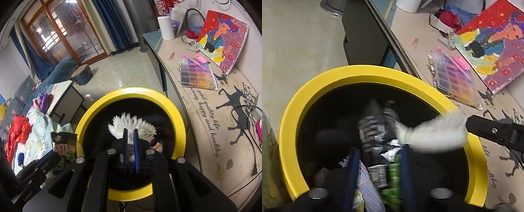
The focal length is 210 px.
Range to the yellow-rimmed black trash bin near (295, 126)? Use m. Round it.
0.21 m
Which sits closer to the camera, the liner near (432, 135) or the spot at pixel (464, 45), in this frame?
The liner near (432, 135)
Work out how far the spot at pixel (311, 21) is from the camera's viewpoint. Use m. Round it.
1.36 m
Is the spot at pixel (518, 165) less than 0.57 m out from the lens?
Yep
What's the distance to the spot at pixel (264, 201) from the camera position? Use m. Round it.
0.13 m
Tell me which of the spot at pixel (432, 70) and the spot at pixel (411, 179) is more distant from the lens.
The spot at pixel (432, 70)
Estimate depth: the spot at pixel (471, 145). Use m. Round it.
0.29 m
